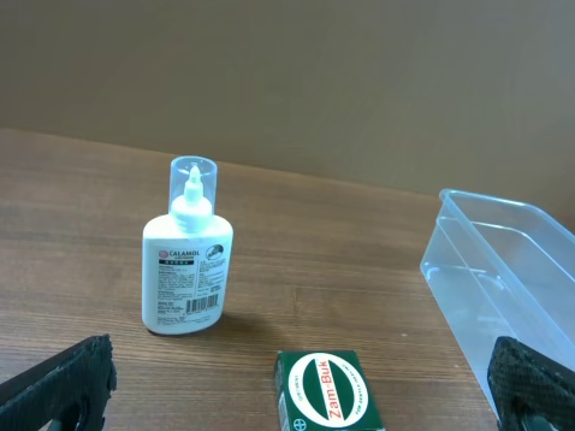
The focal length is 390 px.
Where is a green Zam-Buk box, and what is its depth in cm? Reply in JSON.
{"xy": [322, 390], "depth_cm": 26.3}
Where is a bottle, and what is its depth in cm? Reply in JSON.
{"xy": [187, 235], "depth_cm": 26.2}
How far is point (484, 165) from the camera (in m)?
0.660
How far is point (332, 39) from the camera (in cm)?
53.5
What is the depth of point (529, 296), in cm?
28.1
